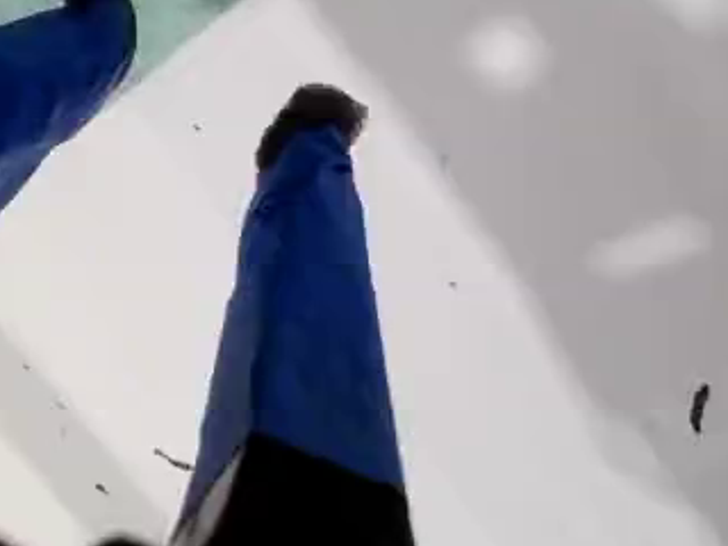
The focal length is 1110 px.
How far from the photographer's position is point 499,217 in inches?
8.03

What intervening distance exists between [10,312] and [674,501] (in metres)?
0.164

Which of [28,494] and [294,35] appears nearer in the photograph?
[294,35]

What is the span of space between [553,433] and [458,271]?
4.0cm

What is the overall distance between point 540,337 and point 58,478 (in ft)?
0.534

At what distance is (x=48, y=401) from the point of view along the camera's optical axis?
0.975 ft

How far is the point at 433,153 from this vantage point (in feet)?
0.661

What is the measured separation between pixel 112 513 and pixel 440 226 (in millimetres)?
155

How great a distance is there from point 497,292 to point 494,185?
0.078 feet

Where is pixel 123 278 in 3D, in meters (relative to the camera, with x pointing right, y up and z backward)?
(-0.056, -0.001, -0.256)

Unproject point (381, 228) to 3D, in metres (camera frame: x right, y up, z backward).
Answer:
(0.003, 0.009, -0.216)

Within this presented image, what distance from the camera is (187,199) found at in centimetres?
23.2

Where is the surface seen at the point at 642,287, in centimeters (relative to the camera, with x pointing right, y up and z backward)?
(4.8, -0.2, -20.2)

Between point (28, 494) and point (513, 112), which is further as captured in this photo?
point (28, 494)

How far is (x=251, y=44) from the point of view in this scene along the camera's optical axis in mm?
202

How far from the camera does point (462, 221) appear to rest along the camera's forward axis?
0.681 ft

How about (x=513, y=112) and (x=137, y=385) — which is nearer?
(x=513, y=112)

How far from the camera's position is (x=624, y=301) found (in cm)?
20.5

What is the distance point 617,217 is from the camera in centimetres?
19.5

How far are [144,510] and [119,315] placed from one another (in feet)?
0.230

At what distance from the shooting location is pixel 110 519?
0.318m
